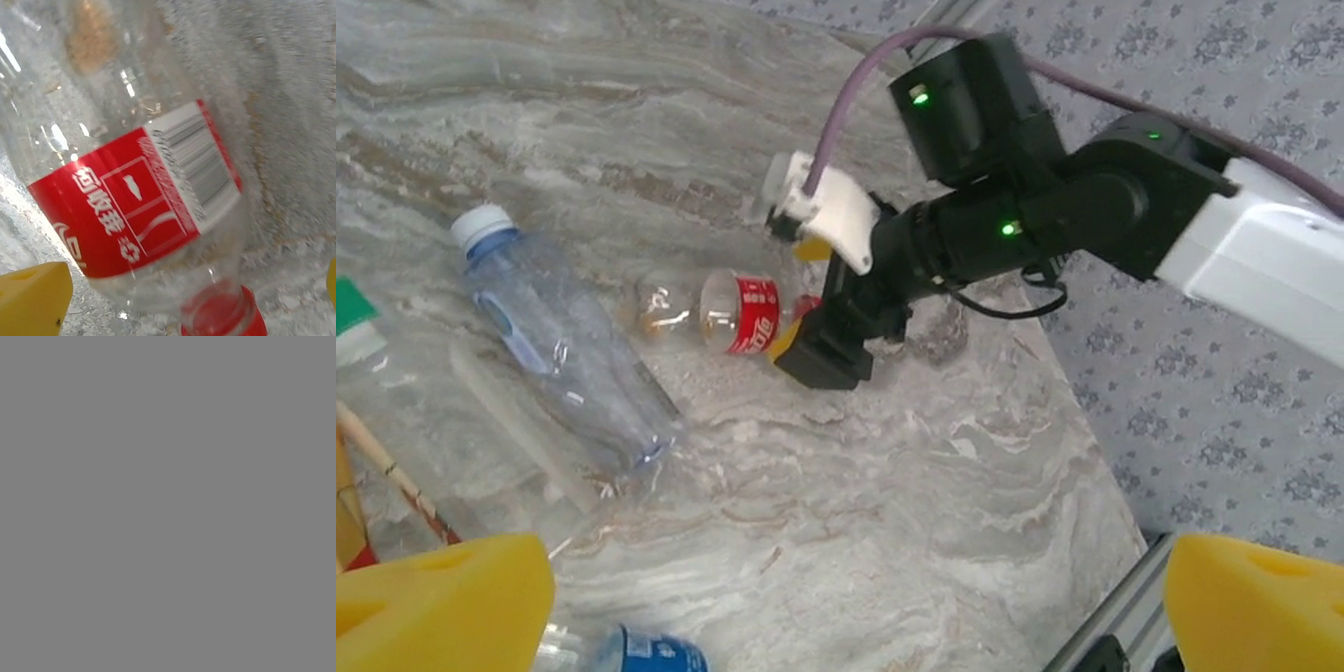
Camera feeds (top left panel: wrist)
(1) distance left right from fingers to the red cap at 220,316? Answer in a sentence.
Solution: Measured sideways from the fingers, the position of the red cap at 220,316 is 8 mm right.
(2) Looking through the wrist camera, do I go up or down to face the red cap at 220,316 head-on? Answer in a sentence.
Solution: As shown by the wrist cam, the gripper reaches the red cap at 220,316 in aim by moving down.
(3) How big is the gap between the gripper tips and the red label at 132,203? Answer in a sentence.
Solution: The Euclidean distance from the gripper fingertips to the red label at 132,203 is 43 mm.
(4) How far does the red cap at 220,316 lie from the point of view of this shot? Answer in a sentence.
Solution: The estimated depth of the red cap at 220,316 from the camera is 98 mm.
